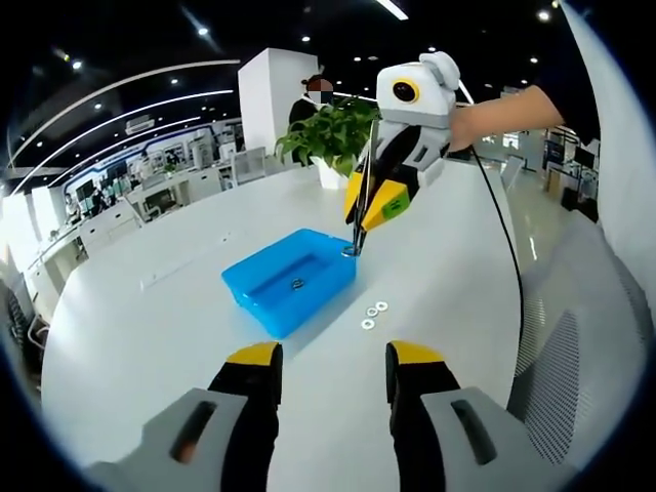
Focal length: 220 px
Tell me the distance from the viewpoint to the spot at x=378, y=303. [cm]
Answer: 27
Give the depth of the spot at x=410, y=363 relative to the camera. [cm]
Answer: 8
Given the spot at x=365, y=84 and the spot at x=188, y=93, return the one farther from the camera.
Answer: spot at x=365, y=84
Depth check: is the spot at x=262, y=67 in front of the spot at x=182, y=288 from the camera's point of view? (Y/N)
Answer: N.
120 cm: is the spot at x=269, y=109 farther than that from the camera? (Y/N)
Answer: Y.
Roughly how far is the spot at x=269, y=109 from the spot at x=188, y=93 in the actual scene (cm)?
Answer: 271
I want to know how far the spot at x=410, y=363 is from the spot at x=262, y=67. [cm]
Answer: 376
